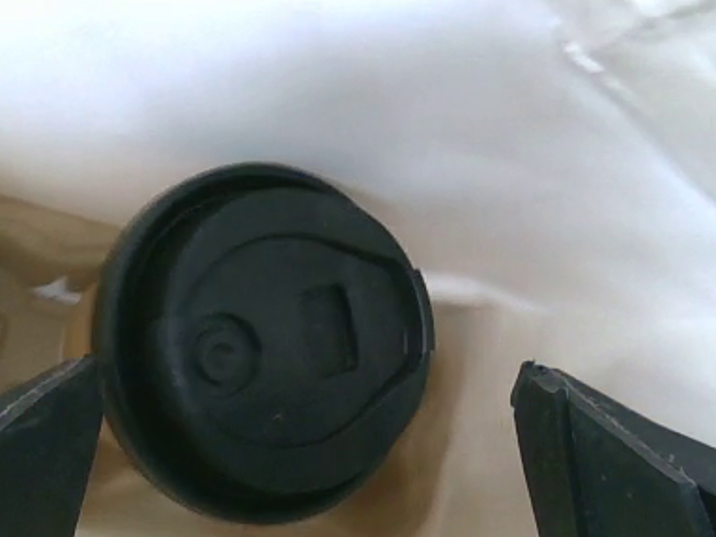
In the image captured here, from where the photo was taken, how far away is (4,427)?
0.103m

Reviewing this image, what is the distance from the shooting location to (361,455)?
0.553ft

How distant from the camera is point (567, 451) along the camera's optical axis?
0.418 feet

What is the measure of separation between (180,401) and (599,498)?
0.270 ft

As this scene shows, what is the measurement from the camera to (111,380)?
0.496ft

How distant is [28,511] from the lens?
0.361 feet

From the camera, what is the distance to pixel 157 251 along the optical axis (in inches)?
6.12

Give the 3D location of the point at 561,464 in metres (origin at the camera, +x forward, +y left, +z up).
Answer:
(0.130, -0.036, -0.035)

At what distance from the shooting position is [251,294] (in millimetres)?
159

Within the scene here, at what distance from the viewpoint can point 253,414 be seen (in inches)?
6.15

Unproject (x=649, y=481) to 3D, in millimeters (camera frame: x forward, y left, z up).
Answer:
(96, -38, -28)

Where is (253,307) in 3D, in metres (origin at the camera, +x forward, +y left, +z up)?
(0.159, 0.023, -0.009)

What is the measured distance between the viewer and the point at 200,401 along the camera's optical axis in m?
0.151

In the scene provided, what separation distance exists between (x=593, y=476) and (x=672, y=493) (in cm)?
2.7
